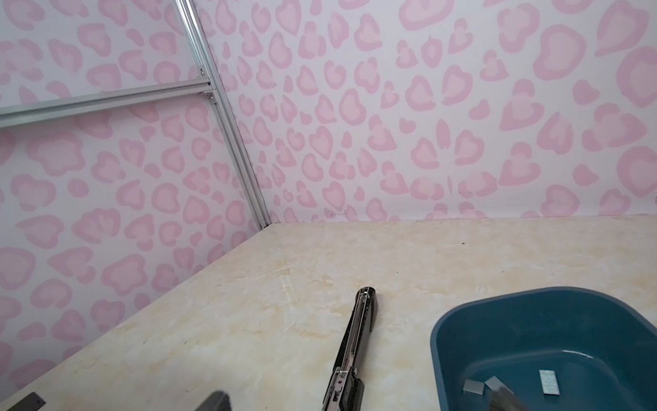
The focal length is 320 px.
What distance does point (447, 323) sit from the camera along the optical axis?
0.961ft

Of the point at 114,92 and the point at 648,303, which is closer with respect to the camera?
the point at 648,303

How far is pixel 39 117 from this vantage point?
0.647 m

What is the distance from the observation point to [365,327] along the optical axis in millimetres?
389

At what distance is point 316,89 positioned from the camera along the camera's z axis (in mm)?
767

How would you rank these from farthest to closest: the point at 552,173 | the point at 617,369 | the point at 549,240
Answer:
the point at 552,173, the point at 549,240, the point at 617,369

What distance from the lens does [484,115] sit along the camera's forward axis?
0.570 meters

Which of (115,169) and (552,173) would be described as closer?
(552,173)

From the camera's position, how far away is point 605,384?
0.806 feet

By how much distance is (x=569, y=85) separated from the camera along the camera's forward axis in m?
0.482

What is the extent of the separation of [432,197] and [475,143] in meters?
0.138

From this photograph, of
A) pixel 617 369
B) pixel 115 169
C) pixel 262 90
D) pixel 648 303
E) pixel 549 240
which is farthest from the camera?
pixel 262 90

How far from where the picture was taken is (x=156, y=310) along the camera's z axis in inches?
26.52

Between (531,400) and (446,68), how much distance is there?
51.1 cm

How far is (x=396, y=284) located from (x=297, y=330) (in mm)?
161

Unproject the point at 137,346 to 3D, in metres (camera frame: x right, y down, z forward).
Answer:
(-0.320, 0.224, 0.565)

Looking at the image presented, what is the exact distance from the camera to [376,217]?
789mm

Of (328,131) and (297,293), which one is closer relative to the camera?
(297,293)

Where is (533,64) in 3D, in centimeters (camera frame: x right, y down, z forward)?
(33.2, -21.3, 50.2)

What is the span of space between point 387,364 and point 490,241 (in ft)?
0.932

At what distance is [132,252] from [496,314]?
0.775m

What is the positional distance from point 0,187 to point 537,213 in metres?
0.975

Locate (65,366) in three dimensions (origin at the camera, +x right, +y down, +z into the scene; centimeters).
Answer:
(-44.4, 25.8, 57.8)
